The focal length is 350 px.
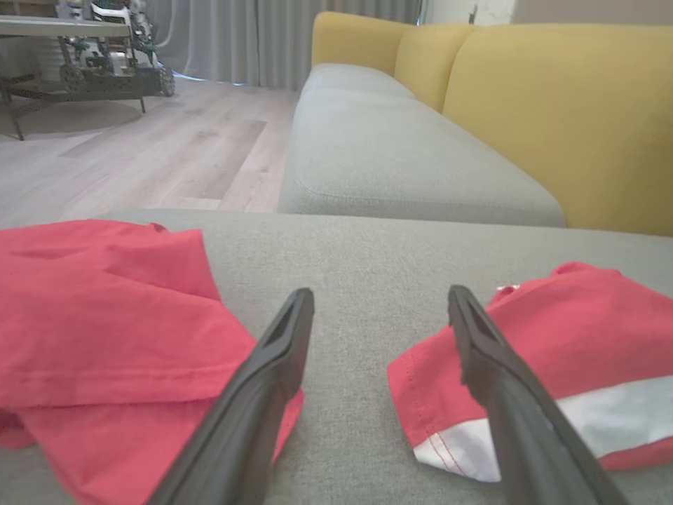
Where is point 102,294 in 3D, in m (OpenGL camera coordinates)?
(-0.125, -0.022, -0.197)

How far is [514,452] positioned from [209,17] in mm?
3370

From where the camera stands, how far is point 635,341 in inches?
6.85

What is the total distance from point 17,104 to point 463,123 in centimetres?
226.9

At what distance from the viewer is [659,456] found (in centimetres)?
17.1

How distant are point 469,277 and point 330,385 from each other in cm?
17.2

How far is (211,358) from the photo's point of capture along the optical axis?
0.205 meters

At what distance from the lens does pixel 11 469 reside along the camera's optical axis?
18.0 cm

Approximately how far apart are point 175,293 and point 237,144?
1.583 meters

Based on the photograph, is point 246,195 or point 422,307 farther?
point 246,195

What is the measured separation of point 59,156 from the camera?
1390 mm

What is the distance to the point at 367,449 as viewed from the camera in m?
0.189

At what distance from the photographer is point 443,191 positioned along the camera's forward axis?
58.9 centimetres

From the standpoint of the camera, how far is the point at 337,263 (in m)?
0.328

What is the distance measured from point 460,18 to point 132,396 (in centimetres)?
237.5

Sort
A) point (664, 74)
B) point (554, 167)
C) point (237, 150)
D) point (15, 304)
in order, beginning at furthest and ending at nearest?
point (237, 150) → point (554, 167) → point (664, 74) → point (15, 304)

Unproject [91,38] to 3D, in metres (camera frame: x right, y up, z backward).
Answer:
(-1.439, 1.255, -2.073)

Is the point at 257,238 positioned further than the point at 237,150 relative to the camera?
No

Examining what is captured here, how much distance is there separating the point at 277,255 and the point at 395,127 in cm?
62.0

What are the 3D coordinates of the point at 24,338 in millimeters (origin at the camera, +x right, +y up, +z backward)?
(-149, -41, -177)

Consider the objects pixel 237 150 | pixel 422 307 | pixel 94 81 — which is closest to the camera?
pixel 422 307

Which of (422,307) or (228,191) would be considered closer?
(422,307)

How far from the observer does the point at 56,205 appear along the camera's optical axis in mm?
1090
